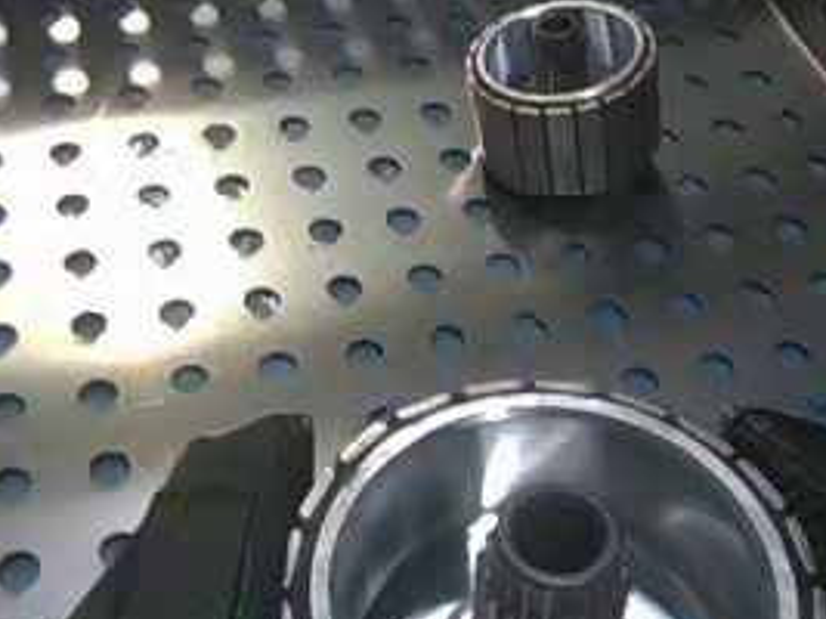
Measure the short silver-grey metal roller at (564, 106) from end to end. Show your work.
Actual size ≈ 3.6 cm
Endpoints: (560, 1), (568, 193)
Size in the image = √((568 - 560)² + (193 - 1)²) = 192 px
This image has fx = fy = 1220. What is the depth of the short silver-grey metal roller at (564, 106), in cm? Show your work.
Distance = focal length · actual size / size in the image = 1220 · 3.6 / 192 = 22.9 cm
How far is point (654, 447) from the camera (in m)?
0.090
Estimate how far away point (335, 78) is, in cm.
24.4
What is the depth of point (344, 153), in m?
0.230
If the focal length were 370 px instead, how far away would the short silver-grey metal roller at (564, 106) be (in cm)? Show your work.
Distance = focal length · actual size / size in the image = 370 · 3.6 / 192 = 6.9 cm
